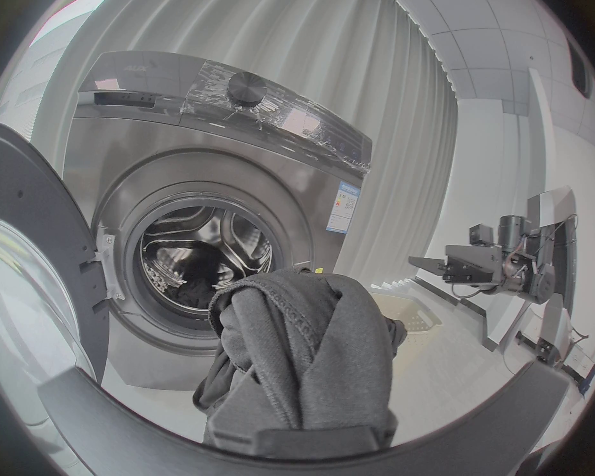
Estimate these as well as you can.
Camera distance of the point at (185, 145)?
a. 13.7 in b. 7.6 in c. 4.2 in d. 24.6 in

b

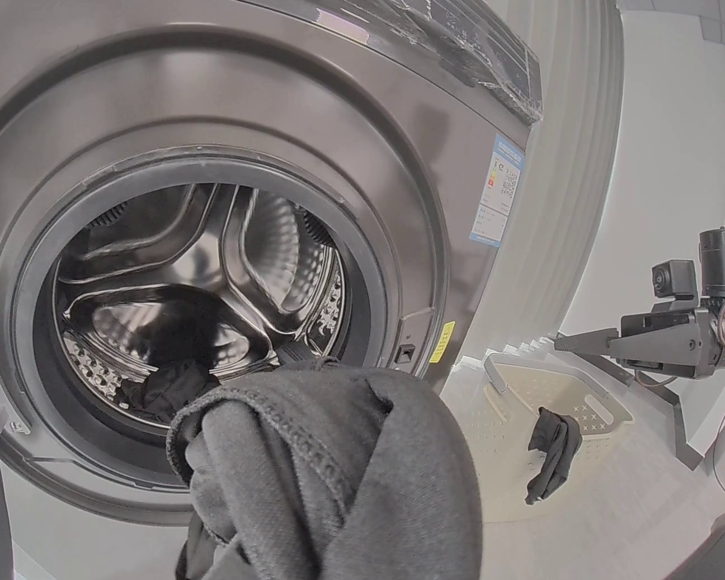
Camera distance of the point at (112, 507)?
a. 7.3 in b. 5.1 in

a

